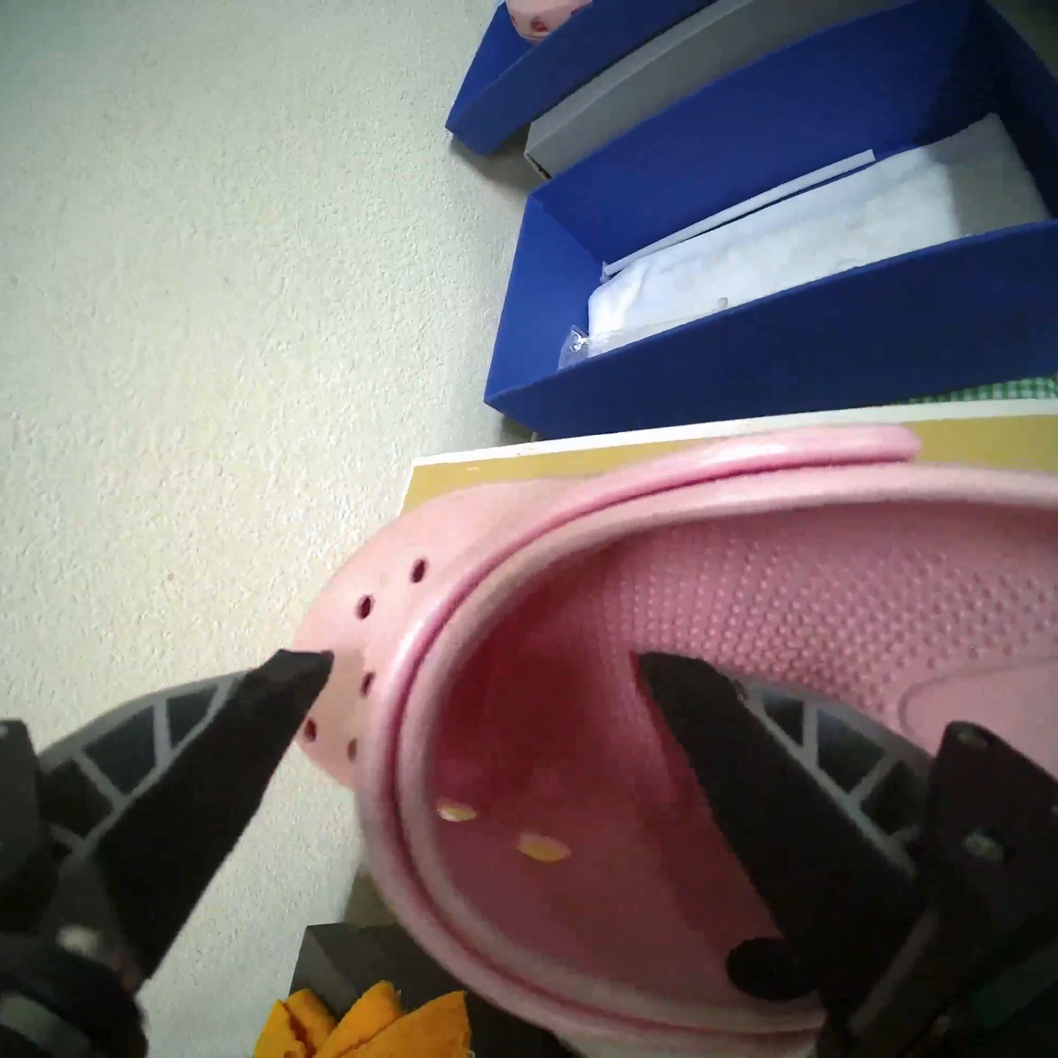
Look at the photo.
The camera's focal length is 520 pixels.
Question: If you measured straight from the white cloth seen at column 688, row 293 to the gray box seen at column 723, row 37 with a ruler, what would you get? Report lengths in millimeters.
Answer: 142

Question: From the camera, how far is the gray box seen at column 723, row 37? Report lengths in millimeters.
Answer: 206

